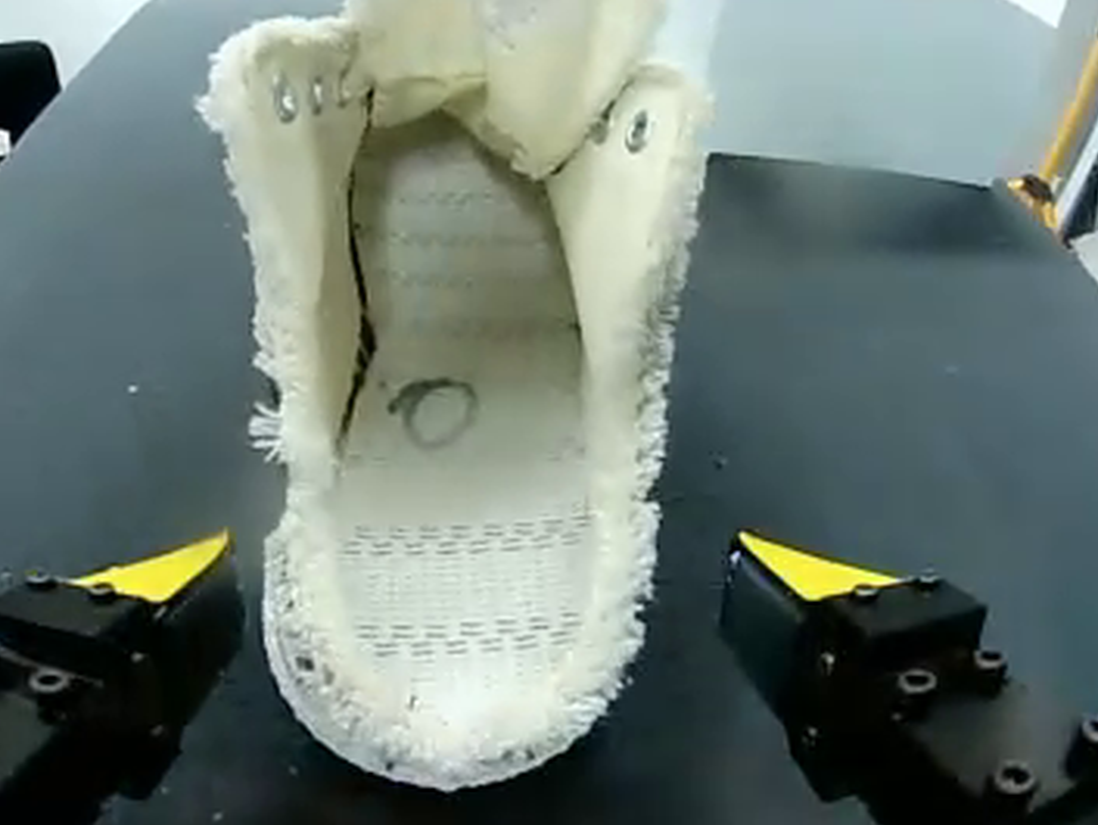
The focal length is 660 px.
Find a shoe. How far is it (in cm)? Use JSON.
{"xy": [446, 266], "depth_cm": 21.9}
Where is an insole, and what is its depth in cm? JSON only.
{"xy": [461, 499], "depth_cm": 15.1}
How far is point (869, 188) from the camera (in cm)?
33.7
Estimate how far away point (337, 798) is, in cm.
10.4
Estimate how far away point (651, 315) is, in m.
0.118
